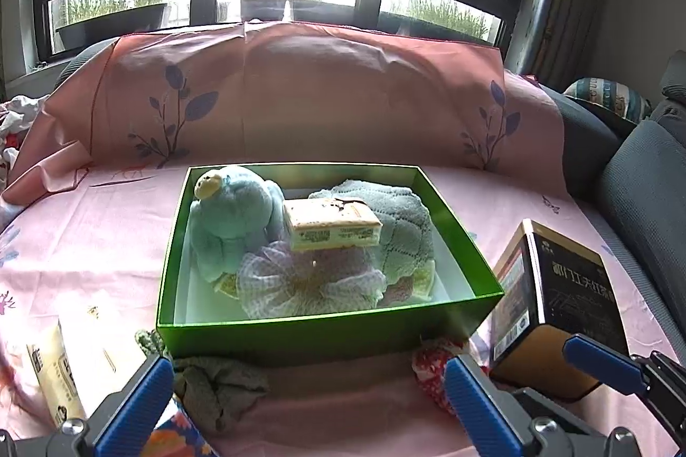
<question>If depth keying removed only the more distant of the blue plush toy and the white packet seen at (58, 380), would the white packet seen at (58, 380) stay in the picture?</question>
<answer>yes</answer>
<question>Putting the white packet seen at (58, 380) into the spot the tissue pack currently occupies means moving it which way in the image, left or right?</question>
<answer>right</answer>
